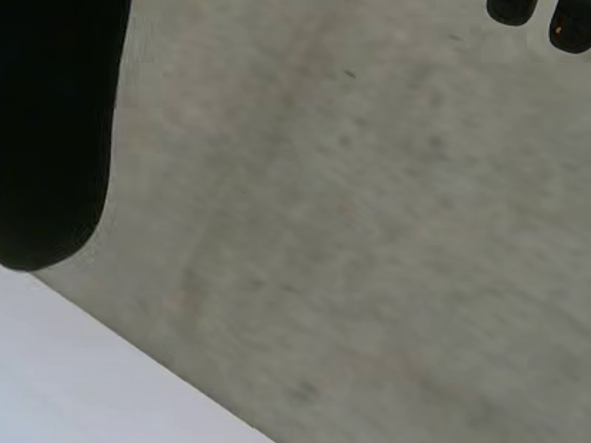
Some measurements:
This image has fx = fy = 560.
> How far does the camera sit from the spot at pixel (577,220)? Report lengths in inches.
23.1 in
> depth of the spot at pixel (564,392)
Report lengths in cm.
60.0 cm
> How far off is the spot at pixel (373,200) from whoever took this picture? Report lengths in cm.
64.5 cm
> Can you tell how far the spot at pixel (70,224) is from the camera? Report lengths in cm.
30.5 cm
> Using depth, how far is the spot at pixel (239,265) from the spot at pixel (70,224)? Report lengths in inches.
15.6 in
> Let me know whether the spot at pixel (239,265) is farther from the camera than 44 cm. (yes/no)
yes
